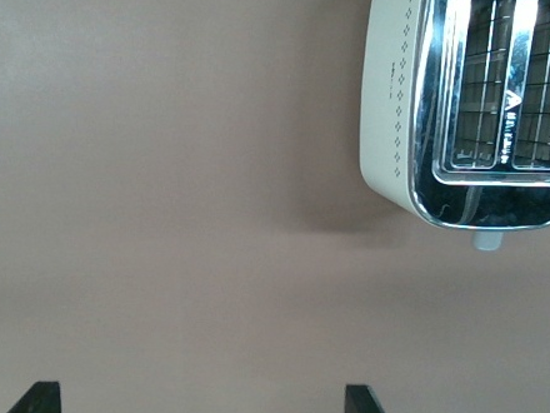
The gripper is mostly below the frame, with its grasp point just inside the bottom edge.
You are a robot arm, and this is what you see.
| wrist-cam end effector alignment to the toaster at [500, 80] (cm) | 22 right, 14 up |
